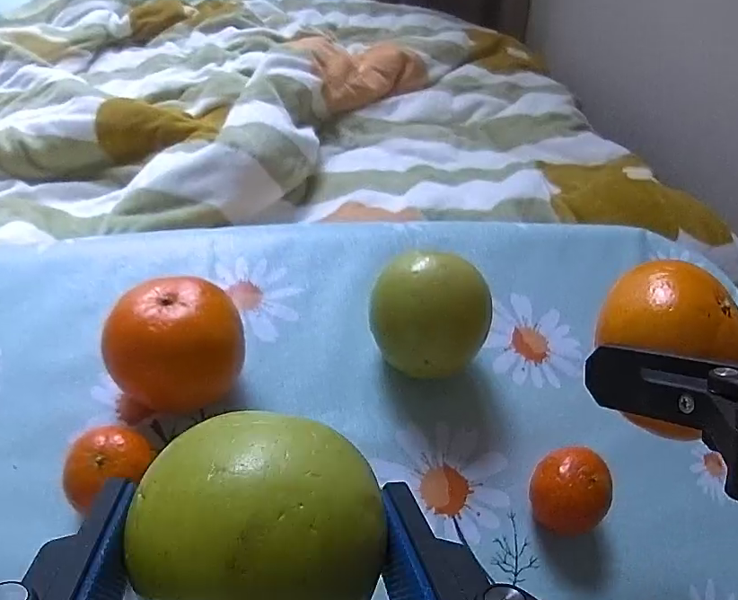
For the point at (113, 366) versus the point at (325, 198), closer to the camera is the point at (113, 366).
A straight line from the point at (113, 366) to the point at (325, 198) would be 45.6 centimeters long.
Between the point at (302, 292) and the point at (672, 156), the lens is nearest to the point at (302, 292).
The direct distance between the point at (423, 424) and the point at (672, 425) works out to 11.4 centimeters.
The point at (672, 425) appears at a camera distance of 14.8 centimeters.
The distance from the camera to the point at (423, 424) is 23.5 centimeters.
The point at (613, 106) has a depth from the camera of 100.3 centimeters.
